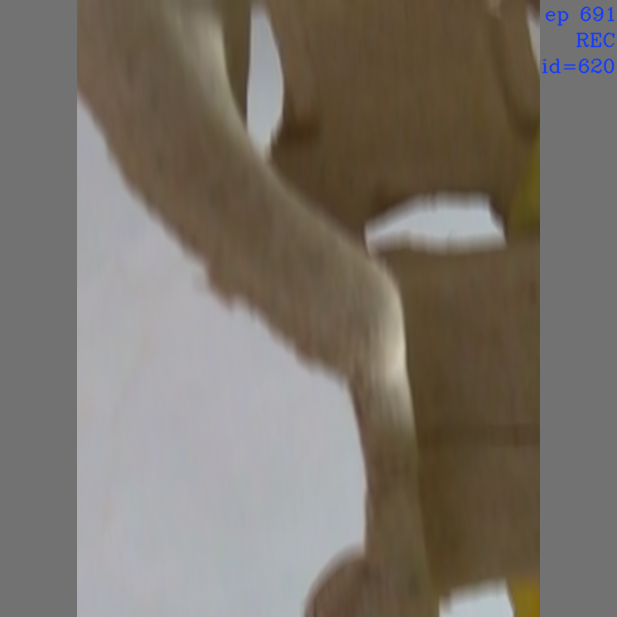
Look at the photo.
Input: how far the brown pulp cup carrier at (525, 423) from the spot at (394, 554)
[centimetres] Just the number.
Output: 1.6
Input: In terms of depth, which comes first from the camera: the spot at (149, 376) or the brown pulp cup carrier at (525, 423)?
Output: brown pulp cup carrier at (525, 423)
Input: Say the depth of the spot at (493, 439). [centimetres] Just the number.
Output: 6.6
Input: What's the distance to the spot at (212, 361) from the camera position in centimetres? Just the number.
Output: 27.8
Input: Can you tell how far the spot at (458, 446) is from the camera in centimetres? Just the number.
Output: 6.6
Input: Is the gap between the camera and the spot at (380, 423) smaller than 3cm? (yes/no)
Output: no
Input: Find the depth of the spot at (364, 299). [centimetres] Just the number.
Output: 6.4
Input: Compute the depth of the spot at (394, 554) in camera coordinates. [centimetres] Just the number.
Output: 6.1
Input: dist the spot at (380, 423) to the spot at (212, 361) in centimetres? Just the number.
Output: 21.8
